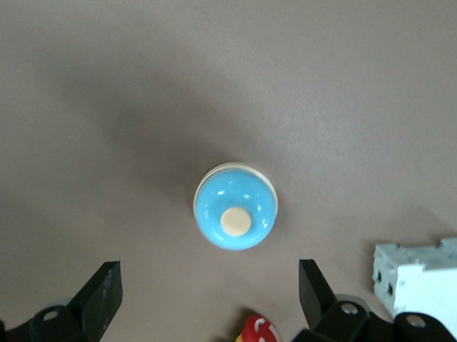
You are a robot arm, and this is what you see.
Prompt: How far should I advance the hand so its fingertips are level with the white breaker near (430, 279)? Round it. Tell me briefly.
Response: Approximately 4 cm.

Prompt: Based on the wrist camera, what up or down move of the end effector aligns it with the white breaker near (430, 279)? Round it. Tell me briefly.
Response: Target offset 3 cm down.

Prompt: Tell me which way, left or right, the TCP should go for the white breaker near (430, 279). Answer in a sentence.
Response: For the white breaker near (430, 279), it's right.

